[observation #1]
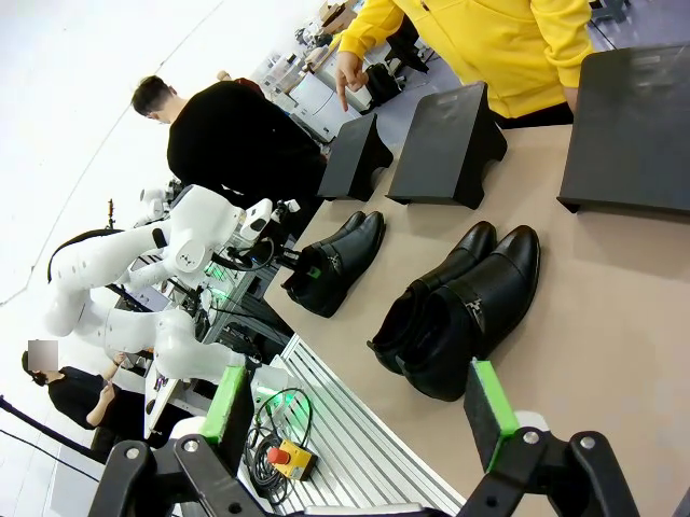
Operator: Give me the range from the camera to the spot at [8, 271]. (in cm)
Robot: About 334.4 cm from the camera.
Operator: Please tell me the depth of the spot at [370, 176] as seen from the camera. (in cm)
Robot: The camera is 102.5 cm from the spot at [370, 176].
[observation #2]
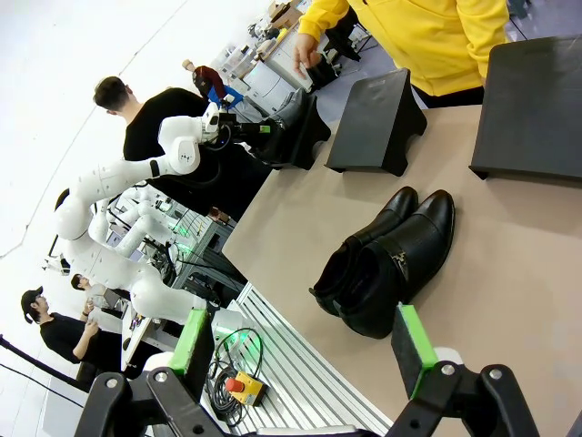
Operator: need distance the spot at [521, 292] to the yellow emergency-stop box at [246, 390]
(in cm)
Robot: About 71.5 cm.
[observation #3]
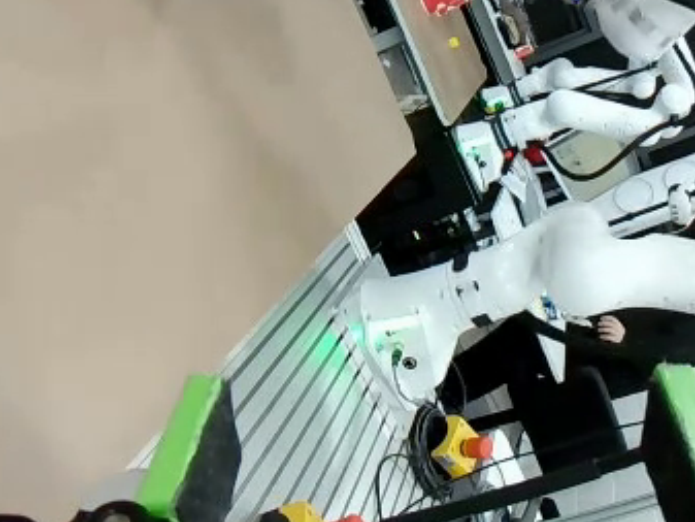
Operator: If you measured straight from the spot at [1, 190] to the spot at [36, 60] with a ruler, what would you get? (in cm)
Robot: 11.1 cm or so.
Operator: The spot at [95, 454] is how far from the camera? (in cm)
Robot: Somewhere near 41.4 cm.
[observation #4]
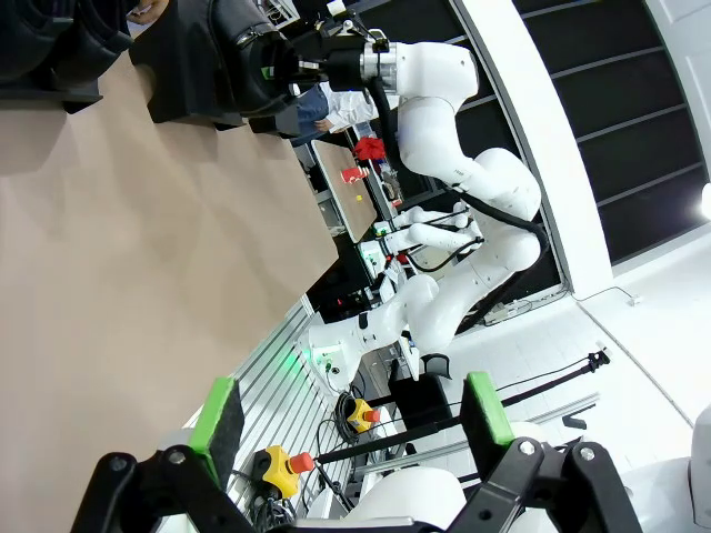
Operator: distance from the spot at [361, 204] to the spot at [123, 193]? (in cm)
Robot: Best guess: 215.7 cm.
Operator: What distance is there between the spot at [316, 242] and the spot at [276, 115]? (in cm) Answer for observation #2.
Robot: Around 52.2 cm, point to point.
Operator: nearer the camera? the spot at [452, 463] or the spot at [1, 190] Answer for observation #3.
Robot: I'd say the spot at [1, 190].
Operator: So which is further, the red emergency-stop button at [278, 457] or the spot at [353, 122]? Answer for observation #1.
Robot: Probably the spot at [353, 122].
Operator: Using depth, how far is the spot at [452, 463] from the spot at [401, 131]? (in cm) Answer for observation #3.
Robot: Close to 54.2 cm.
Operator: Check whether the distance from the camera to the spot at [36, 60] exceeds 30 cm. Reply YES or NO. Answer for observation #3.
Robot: YES.
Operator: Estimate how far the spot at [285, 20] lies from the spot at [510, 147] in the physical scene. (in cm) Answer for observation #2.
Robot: roughly 423.1 cm
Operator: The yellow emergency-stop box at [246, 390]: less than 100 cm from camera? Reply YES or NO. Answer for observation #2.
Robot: YES.
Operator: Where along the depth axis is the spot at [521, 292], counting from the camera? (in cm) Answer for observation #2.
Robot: About 35.2 cm.
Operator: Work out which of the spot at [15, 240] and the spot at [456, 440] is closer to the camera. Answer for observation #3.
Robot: That would be the spot at [15, 240].
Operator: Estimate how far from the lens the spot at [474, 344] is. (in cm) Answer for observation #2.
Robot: 36.9 cm from the camera.
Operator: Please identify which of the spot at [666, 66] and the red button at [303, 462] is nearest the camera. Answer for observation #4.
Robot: The red button at [303, 462], it seems.
